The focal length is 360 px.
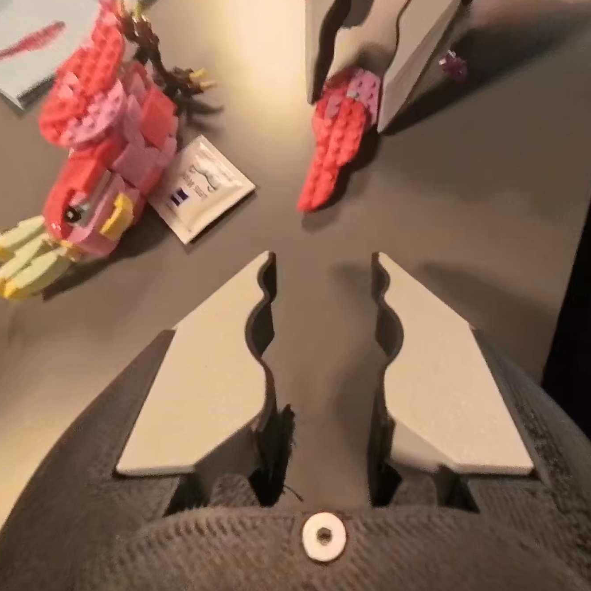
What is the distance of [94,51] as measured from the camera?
0.623 ft

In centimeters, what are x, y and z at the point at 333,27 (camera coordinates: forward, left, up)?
(18.8, -2.1, 14.3)

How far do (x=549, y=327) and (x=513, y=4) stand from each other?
20.9 centimetres

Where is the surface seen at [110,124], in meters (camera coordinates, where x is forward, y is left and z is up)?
(0.182, 0.088, 0.083)

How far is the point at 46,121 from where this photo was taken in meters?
0.185

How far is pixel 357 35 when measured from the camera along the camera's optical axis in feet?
0.746

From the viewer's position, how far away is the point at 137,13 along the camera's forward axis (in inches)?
7.45

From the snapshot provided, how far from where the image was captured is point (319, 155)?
0.636ft

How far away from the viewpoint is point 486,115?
19.1cm

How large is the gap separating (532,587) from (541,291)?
0.479 feet

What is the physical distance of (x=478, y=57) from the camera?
0.204m

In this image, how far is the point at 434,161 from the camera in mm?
188

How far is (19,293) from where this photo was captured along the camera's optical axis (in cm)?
19.7

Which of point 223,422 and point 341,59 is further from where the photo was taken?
point 341,59

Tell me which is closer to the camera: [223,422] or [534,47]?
[223,422]

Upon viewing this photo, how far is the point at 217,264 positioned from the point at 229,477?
5.65 inches

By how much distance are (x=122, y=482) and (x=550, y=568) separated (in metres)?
0.066

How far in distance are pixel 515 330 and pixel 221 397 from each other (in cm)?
13.8

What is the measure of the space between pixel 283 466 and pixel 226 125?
194 millimetres

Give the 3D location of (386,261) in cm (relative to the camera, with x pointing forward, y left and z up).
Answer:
(12.3, -3.3, 1.2)

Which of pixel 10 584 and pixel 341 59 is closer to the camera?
pixel 10 584
